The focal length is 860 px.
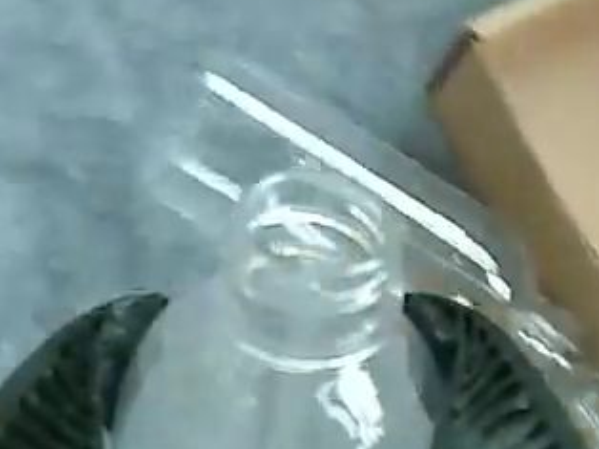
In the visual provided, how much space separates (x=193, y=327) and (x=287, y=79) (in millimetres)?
139

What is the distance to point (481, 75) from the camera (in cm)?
21.0

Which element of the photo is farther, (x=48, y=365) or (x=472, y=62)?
(x=472, y=62)

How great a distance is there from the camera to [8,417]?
0.093 m

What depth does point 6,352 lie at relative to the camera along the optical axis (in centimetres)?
21.4

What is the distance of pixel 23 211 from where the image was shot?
22.3 centimetres

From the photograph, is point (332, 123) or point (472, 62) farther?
point (332, 123)

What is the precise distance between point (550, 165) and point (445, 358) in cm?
10.4

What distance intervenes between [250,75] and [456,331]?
14.3cm

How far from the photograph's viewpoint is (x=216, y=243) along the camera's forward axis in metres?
0.228

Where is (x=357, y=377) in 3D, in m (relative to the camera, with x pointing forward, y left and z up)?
(0.115, -0.008, -0.020)

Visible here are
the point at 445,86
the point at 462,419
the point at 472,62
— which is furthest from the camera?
the point at 445,86

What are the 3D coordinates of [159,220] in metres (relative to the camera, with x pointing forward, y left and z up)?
(0.228, 0.037, 0.001)

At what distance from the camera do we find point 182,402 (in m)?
0.112

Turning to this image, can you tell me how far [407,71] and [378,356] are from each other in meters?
0.148

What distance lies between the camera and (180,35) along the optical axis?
0.241 meters

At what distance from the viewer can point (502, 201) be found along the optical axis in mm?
229

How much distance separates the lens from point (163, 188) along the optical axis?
230 millimetres

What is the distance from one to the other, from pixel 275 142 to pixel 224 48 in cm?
3.1

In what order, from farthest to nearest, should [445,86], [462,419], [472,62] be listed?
[445,86] → [472,62] → [462,419]

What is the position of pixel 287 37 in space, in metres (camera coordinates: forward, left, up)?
(0.246, 0.004, 0.054)

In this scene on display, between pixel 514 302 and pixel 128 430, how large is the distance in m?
0.124

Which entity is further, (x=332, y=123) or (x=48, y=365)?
(x=332, y=123)
